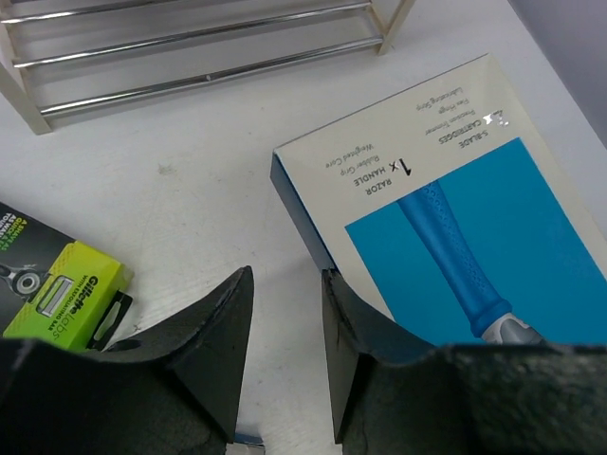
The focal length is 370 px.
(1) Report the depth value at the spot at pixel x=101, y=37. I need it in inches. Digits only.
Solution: 17.4
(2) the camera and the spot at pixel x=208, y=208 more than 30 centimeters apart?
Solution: Yes.
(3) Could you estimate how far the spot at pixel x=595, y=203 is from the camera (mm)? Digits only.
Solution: 532
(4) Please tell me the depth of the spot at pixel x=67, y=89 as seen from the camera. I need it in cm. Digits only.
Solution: 41.6
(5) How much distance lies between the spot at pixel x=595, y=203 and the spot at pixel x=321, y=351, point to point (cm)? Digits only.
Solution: 45.8
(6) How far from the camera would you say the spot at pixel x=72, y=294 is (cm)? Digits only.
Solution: 31.1
